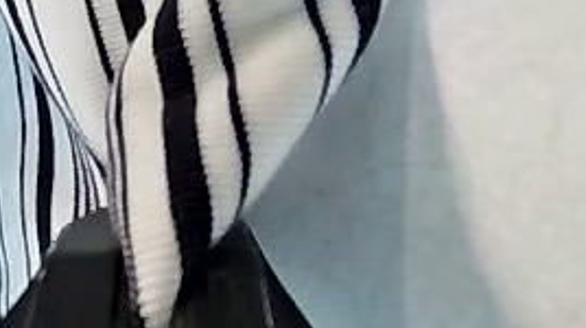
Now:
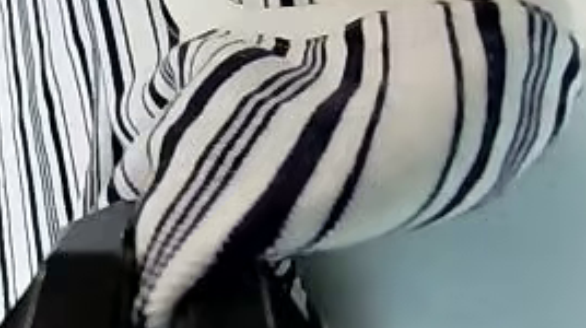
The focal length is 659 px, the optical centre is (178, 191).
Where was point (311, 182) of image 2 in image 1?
moved
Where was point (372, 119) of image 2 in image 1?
moved
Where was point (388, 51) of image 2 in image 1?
moved
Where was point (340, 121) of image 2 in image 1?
moved
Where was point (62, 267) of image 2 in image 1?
on the gripper
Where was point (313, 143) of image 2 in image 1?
moved
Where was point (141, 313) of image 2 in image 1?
on the gripper
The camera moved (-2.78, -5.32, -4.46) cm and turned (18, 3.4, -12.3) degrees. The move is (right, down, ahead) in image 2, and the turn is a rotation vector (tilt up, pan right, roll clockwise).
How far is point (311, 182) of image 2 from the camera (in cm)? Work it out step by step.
Same point in image 1: it moved, so can't triangulate
Estimated depth ~ 6.7 cm
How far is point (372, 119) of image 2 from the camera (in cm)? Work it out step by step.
Same point in image 1: it moved, so can't triangulate
Estimated depth ~ 6.8 cm
